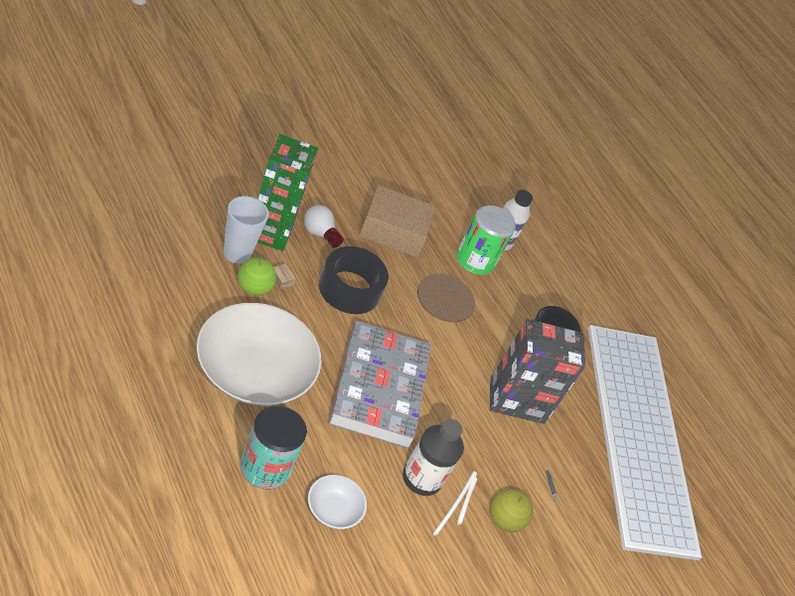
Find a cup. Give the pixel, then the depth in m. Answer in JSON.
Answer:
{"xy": [243, 227], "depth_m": 1.708}

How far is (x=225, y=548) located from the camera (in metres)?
1.46

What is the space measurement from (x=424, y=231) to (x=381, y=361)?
0.29 metres

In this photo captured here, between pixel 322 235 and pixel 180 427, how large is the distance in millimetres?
455

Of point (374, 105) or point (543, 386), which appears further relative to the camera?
point (374, 105)

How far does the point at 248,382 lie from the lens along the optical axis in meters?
1.64

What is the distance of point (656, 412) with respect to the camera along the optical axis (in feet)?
5.98

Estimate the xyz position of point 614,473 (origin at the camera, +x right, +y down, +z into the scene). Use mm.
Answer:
(346, 280, 1718)

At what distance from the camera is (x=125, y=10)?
2115 millimetres

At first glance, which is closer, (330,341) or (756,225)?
(330,341)

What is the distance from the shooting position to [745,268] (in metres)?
2.17

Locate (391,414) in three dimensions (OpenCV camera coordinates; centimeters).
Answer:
(-1.0, 17.8, 164.2)

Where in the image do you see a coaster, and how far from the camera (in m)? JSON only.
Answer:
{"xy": [446, 298], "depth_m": 1.867}

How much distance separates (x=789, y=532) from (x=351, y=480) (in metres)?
0.75

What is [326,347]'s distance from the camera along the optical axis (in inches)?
68.01

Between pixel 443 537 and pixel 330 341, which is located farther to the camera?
pixel 330 341

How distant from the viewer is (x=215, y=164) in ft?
6.29

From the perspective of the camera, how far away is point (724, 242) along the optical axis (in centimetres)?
220.1

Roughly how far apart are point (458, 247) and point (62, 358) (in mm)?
738
